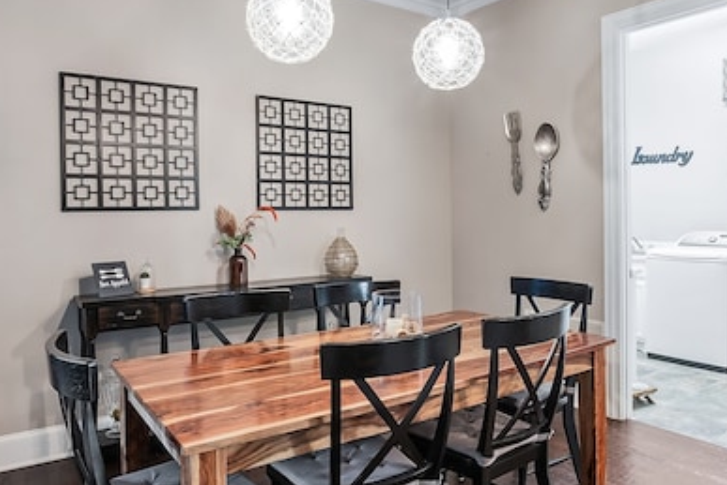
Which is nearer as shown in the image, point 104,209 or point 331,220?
point 104,209

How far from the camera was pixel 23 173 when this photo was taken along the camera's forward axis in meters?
3.09

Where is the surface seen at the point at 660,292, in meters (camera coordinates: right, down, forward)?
(2.60, 0.42, 5.16)

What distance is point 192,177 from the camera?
3.61 meters

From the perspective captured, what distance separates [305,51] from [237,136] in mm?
1554

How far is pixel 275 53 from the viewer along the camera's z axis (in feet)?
7.66

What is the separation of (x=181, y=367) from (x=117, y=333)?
1423 mm

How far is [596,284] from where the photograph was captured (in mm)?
3836

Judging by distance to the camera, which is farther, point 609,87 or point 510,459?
point 609,87

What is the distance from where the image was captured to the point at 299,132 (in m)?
4.06

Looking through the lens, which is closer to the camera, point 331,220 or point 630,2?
point 630,2

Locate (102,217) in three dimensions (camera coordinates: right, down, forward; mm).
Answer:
(-1485, -152, 3327)

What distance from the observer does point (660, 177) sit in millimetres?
6018

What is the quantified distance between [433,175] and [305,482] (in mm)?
3293

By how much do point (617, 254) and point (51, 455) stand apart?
11.5 feet

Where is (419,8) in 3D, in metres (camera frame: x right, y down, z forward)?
(0.46, -1.91, 4.63)

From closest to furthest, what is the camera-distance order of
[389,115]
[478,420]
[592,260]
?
[478,420] < [592,260] < [389,115]

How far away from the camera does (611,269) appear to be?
3.73 m

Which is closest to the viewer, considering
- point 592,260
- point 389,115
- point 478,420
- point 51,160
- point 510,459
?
point 510,459

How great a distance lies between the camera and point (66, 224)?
3.23 metres

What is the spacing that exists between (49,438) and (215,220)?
1486mm

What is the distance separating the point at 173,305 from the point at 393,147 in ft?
7.13

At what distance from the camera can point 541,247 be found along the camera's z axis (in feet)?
13.7
